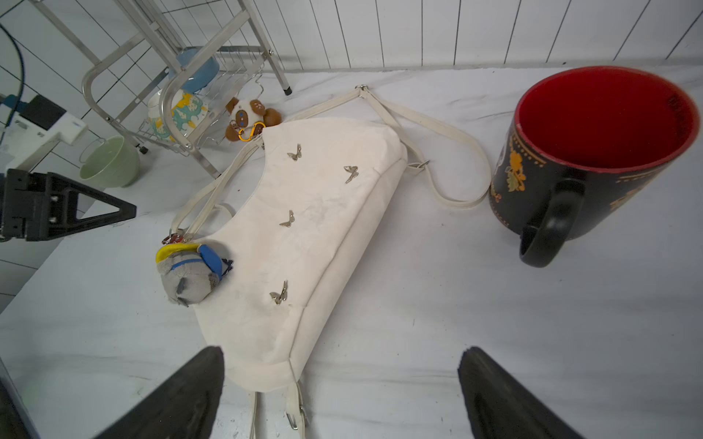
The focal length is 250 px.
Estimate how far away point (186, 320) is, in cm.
34.7
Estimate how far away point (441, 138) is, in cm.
36.2
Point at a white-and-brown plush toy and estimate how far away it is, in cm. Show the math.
Position in the image: (247, 112)
Opposite edges: (230, 119), (281, 120)
Apparent span = √((281 - 230)² + (120 - 119)²) = 51 px
True span ≈ 9.6 cm
Distance = focal length · true span / apparent span = 250 · 9.6 / 51 = 47.1 cm
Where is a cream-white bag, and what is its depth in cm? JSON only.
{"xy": [294, 240], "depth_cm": 32.2}
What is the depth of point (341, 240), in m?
0.259
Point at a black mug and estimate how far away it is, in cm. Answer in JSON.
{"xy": [604, 124], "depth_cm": 21.3}
